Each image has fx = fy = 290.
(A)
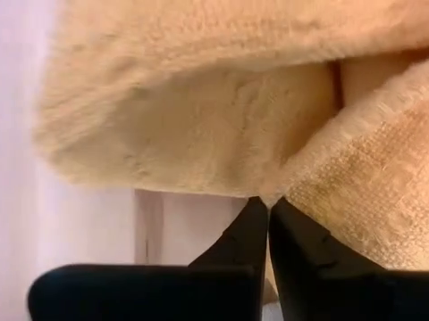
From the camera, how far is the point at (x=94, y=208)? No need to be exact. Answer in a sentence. In camera coordinates, the point at (x=94, y=208) has a depth of 137 millimetres.
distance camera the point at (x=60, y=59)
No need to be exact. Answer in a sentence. Looking through the camera, the point at (x=60, y=59) is about 125 millimetres away.
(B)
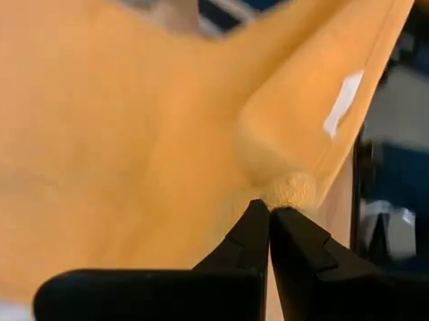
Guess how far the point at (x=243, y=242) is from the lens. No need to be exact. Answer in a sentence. The point at (x=243, y=242) appears at a camera distance of 69 millimetres.
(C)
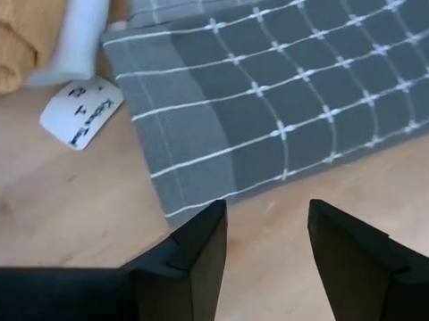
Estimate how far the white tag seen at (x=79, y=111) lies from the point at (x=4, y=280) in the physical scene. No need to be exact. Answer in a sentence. The vector from the point at (x=4, y=280) to the white tag seen at (x=79, y=111) has a length of 184 millimetres.
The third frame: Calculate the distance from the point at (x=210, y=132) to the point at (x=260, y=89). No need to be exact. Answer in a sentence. Between the point at (x=210, y=132) and the point at (x=260, y=89), the distance is 45 millimetres.
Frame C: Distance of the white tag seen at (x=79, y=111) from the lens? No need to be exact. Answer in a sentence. In camera coordinates, the white tag seen at (x=79, y=111) has a depth of 202 millimetres.
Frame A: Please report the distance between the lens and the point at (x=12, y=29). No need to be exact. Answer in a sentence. Along the camera's viewing axis, the point at (x=12, y=29) is 129 millimetres out.
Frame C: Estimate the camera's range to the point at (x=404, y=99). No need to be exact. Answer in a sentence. Measured from the camera, the point at (x=404, y=99) is 201 millimetres away.
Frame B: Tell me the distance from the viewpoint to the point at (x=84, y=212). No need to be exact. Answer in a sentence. Along the camera's viewing axis, the point at (x=84, y=212) is 379 millimetres out.
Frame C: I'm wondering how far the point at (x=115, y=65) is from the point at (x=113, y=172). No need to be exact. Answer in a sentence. The direct distance between the point at (x=113, y=172) and the point at (x=115, y=65) works out to 70 millimetres.
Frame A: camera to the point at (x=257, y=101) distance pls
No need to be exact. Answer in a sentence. Seen from the camera, the point at (x=257, y=101) lies at a depth of 123 millimetres.
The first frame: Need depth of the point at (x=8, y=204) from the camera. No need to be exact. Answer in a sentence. The estimated depth of the point at (x=8, y=204) from the camera is 135 millimetres.
